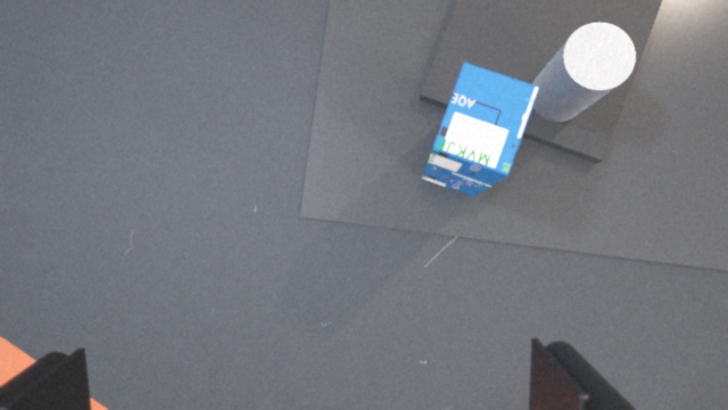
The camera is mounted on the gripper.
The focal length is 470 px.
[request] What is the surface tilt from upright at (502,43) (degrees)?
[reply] about 90 degrees
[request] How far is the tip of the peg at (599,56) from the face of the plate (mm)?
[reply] about 56 mm
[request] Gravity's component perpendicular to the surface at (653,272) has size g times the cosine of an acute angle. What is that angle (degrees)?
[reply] about 0 degrees
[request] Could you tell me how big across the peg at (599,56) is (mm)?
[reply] about 31 mm
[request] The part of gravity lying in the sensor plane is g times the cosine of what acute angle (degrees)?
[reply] about 84 degrees
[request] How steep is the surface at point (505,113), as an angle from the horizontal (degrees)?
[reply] about 0 degrees
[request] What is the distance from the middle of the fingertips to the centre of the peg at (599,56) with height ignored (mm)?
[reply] about 155 mm
